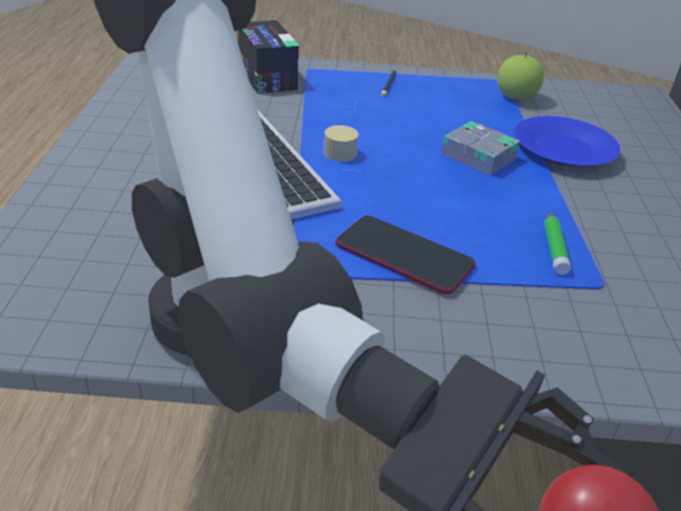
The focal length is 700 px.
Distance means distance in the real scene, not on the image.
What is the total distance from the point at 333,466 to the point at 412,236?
767mm

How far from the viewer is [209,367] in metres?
0.46

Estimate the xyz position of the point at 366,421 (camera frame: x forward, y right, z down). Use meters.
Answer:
(0.412, 0.015, 0.098)

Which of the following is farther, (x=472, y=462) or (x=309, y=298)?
(x=309, y=298)

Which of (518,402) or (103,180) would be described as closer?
(518,402)

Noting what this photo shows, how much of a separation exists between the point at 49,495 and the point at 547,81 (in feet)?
3.95

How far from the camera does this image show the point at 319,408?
42.3cm

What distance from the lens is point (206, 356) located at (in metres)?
0.45

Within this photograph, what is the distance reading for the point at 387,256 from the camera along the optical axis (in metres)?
0.78

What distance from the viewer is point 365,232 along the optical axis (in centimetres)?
81.0

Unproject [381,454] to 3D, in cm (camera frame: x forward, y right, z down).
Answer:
(145.3, 8.5, 41.4)

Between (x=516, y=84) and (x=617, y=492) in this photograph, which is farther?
(x=516, y=84)

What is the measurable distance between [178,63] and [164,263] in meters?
0.20

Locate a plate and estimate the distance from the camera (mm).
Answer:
[567, 141], 1042 mm

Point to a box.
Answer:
(480,147)

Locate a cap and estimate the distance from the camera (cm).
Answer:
(341, 143), 93.9 cm

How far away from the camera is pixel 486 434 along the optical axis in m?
0.40

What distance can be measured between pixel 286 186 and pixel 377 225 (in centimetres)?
12.7

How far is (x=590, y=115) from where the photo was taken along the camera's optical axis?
1.14 meters

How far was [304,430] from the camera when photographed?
4.886 feet
